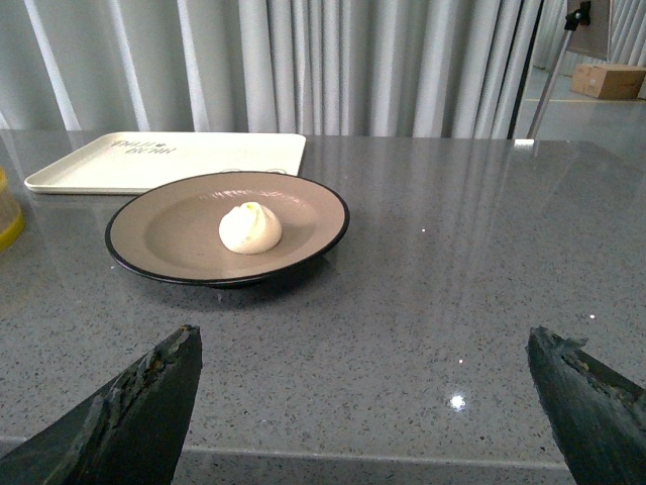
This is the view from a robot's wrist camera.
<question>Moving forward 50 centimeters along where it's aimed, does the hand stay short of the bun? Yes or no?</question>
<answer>no</answer>
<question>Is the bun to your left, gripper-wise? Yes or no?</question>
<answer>yes</answer>
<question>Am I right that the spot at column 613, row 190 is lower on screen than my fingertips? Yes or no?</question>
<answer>No.</answer>
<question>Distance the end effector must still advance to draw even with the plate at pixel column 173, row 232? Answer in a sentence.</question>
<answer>Only counting the approach direction, the plate is forward of the fingertip plane by 27.2 centimeters.</answer>
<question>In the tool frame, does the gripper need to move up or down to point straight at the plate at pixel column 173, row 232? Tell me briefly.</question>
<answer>It's down.</answer>
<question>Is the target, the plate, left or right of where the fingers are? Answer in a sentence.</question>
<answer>To grasp the plate, the jaws have to slide left.</answer>
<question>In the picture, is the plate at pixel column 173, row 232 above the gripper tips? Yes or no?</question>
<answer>Yes.</answer>
